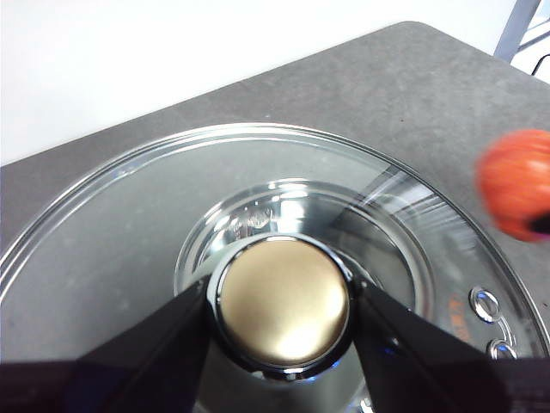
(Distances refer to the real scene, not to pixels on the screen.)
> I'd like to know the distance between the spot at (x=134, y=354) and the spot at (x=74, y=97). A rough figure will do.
26 inches
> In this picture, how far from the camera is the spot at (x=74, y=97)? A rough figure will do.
24 inches
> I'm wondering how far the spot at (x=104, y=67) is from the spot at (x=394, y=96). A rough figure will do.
21 inches
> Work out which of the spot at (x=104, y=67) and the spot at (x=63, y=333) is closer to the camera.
the spot at (x=63, y=333)
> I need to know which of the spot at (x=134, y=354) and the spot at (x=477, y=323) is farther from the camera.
the spot at (x=477, y=323)
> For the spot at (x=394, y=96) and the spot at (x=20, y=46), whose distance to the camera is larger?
the spot at (x=394, y=96)
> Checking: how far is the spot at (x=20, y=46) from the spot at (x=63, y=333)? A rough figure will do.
20 inches
